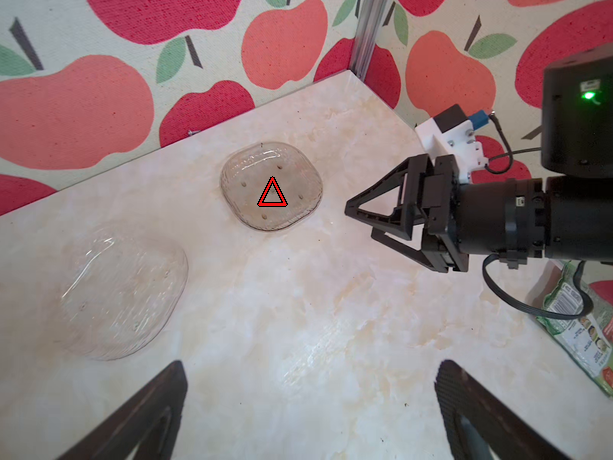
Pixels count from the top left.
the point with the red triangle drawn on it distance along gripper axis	0.33 m
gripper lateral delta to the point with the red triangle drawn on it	left by 0.06 m
